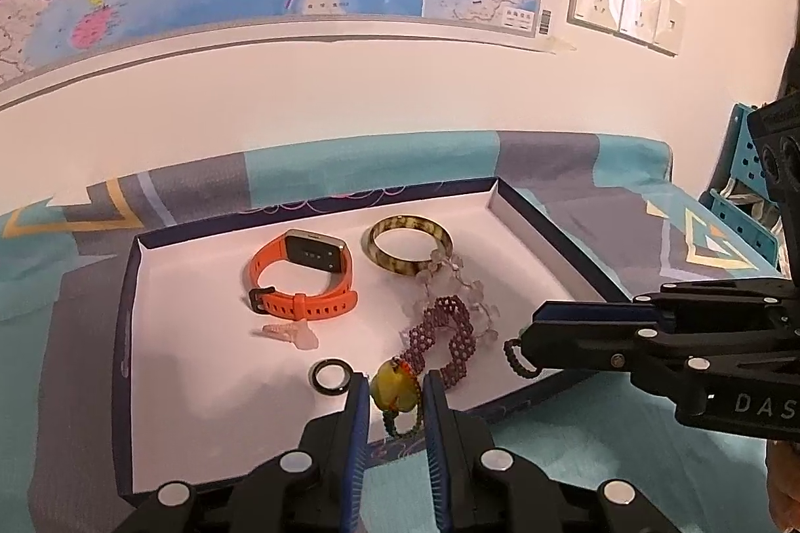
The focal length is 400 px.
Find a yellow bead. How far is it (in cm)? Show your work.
Pixel: (393, 387)
Opposite edges: (386, 361), (402, 412)
Size in pixels = sqrt((402 - 386)**2 + (412 - 361)**2) = 53 px
Real size ~ 1.7 cm
Depth = focal length * real size / size in pixels = 400 * 1.7 / 53 = 12.8 cm
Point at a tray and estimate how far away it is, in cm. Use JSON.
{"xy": [124, 332], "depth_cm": 18.5}
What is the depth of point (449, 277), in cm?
26.5
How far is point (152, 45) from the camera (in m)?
0.228
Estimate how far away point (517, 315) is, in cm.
25.5
